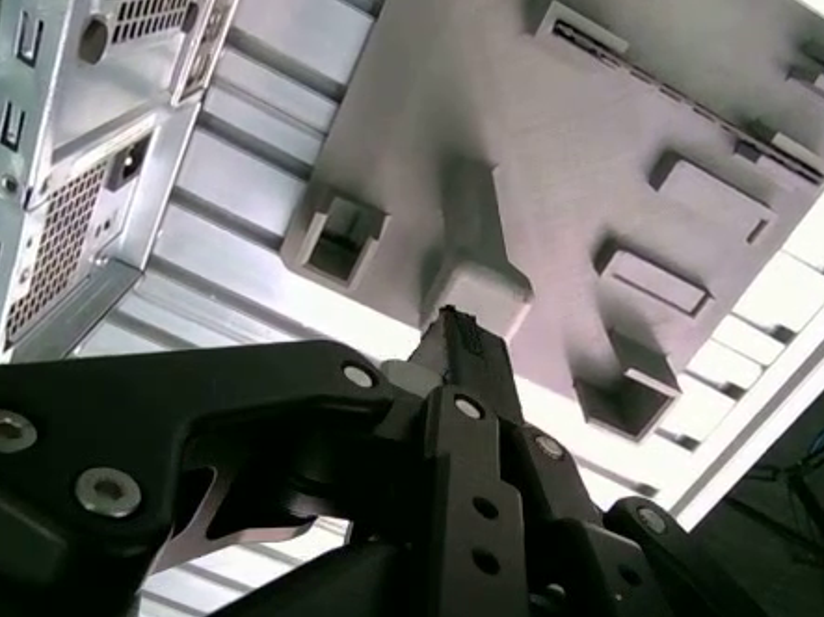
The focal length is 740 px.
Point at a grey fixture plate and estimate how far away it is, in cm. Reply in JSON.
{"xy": [456, 78], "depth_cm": 32.4}
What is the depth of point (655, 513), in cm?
12.2
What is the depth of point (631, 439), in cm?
37.5
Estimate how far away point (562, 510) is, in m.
0.11
